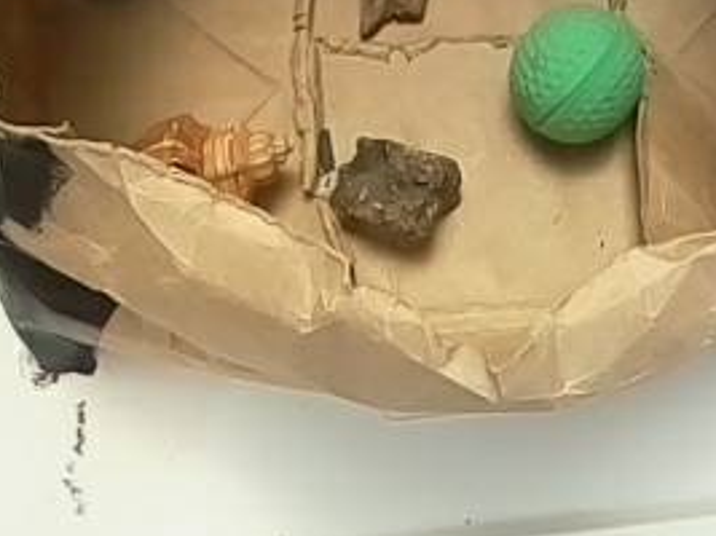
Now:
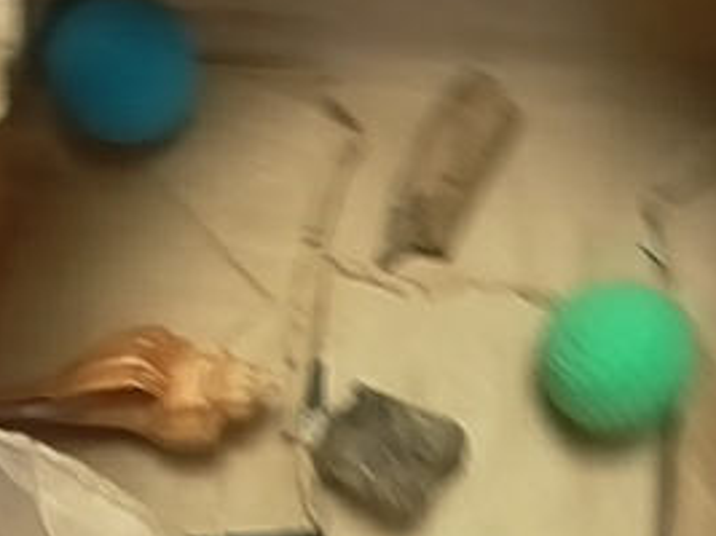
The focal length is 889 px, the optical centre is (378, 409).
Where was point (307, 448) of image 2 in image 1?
[325, 199]
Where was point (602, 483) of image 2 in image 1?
[580, 188]
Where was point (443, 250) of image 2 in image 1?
[417, 15]
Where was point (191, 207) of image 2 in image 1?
[192, 16]
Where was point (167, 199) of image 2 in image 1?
[170, 13]
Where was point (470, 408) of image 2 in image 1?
[459, 145]
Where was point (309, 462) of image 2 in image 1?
[329, 210]
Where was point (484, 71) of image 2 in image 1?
out of view
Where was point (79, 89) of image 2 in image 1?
out of view
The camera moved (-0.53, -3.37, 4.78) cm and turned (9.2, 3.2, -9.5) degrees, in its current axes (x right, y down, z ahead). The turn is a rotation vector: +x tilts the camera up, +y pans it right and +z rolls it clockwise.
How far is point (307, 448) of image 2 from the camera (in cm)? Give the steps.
In image 1: (325, 199)
Lens distortion: small
Without the rotation = (325, 199) rotated by (-9.2, -3.2, 9.5) degrees = (300, 335)
Parallax in y = 335 - 448 = -113 px
Pixels from centre = 335 - 409 = -74 px
Depth = (focal length * move down - pixels from centre * move ahead) / parallax = (889 * (-3.37) - (-74) * 4.78) / (-113) = (-2995.93 - (-353.72)) / (-113) = -2642.21 / (-113) = 23.4 cm
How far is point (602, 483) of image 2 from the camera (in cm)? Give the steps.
In image 1: (580, 188)
Lens distortion: small
Without the rotation = (580, 188) rotated by (-9.2, -3.2, 9.5) degrees = (545, 367)
Parallax in y = 367 - 483 = -116 px
Pixels from centre = 367 - 409 = -42 px
Depth = (focal length * move down - pixels from centre * move ahead) / parallax = (889 * (-3.37) - (-42) * 4.78) / (-116) = (-2995.93 - (-200.76)) / (-116) = -2795.17 / (-116) = 24.1 cm
